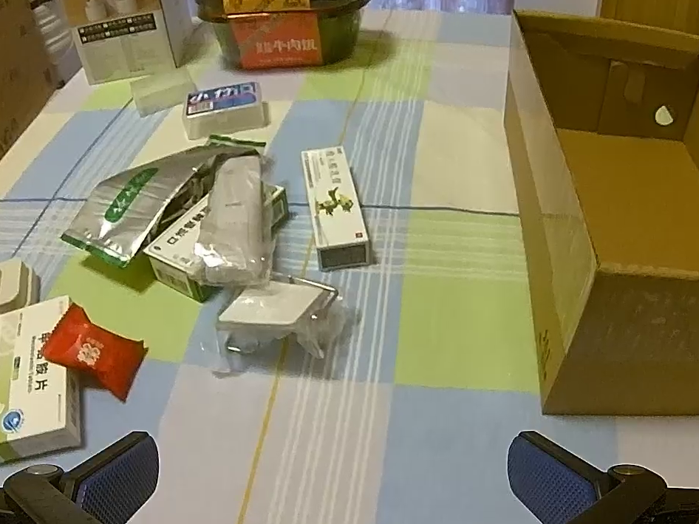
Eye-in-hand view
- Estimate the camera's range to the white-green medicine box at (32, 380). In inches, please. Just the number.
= 13
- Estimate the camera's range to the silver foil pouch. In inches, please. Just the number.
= 17
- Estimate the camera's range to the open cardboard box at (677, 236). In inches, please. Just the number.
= 16
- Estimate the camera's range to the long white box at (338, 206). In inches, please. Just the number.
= 17
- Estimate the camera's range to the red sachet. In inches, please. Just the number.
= 14
